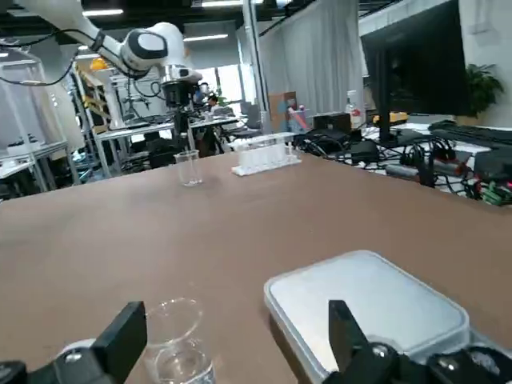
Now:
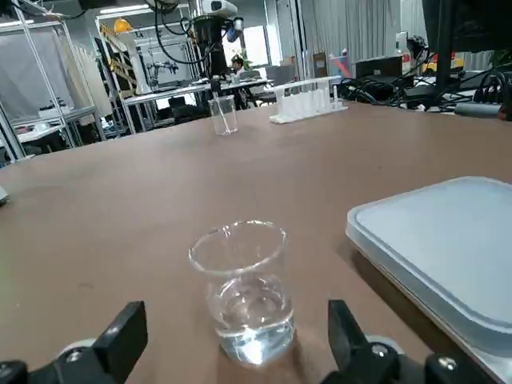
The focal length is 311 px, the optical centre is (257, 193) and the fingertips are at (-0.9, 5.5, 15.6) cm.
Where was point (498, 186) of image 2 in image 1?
[379, 261]
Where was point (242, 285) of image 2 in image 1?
[177, 348]
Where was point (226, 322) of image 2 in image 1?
[161, 379]
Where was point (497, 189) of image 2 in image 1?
[377, 264]
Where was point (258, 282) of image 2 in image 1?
[188, 345]
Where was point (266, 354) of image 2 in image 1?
out of view
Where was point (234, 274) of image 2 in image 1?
[163, 345]
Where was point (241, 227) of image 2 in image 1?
[174, 305]
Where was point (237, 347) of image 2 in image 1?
out of view
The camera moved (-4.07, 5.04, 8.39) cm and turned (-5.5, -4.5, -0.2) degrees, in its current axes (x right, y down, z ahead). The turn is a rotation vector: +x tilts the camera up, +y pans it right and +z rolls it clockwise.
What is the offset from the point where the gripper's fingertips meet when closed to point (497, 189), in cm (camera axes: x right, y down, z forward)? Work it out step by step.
Match in image 1: (377, 264)
Lens distortion: small
Corrected for the turn = (377, 264) rotated by (5.5, 4.5, 0.2) degrees = (403, 235)
Disparity in x = 403 − 497 = -94 px
Pixels from centre = 403 − 257 = 146 px
Depth = (focal length × move right − pixels from centre × move ahead) / disparity = (311 × (-4.07) − 146 × 8.39) / (-94) = (-1265.77 − 1224.94) / (-94) = -2490.71 / (-94) = 26.5 cm
Right of the camera ≈ 20.7 cm
Down from the camera ≈ -0.4 cm
From the fingertips = (right, down, depth) − fingertips = (20.7, -0.4, 26.5) − (-0.9, 5.5, 15.6) = (21.6, -5.9, 10.9) cm
Between the fingers? no
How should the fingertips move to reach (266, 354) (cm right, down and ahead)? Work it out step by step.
Match in image 1: out of view, so can't triangulate
Depth ≈ 18.5 cm
Right of the camera = (x − centre x) × depth / focal length = (266 − 257) × 18.5 / 311 = 0.5 cm
Down from the camera = (y − centre y) × depth / focal length = (354 − 193) × 18.5 / 311 = 9.6 cm
From the fingertips = (right, down, depth) − fingertips = (0.5, 9.6, 18.5) − (-0.9, 5.5, 15.6) = (1.4, 4.1, 2.9) cm
Between the fingers? no
